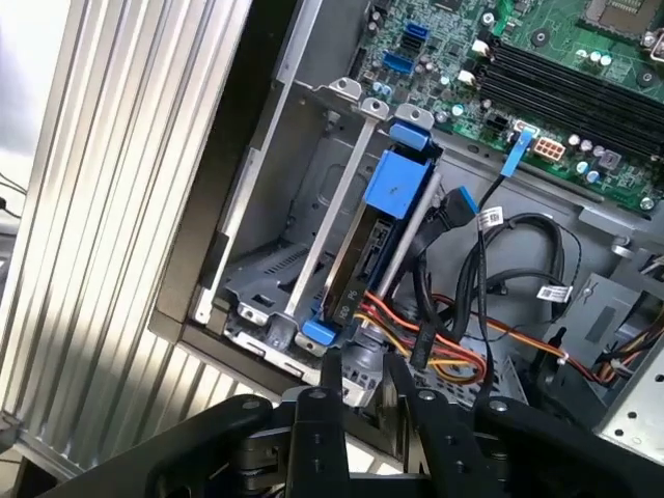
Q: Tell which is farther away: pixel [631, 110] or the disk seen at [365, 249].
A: Pixel [631, 110] is further away.
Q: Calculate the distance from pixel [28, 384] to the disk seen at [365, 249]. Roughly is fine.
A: ~53 cm
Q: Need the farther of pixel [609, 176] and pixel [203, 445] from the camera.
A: The more distant is pixel [609, 176].
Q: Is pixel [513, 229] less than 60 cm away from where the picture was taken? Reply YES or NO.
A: YES.
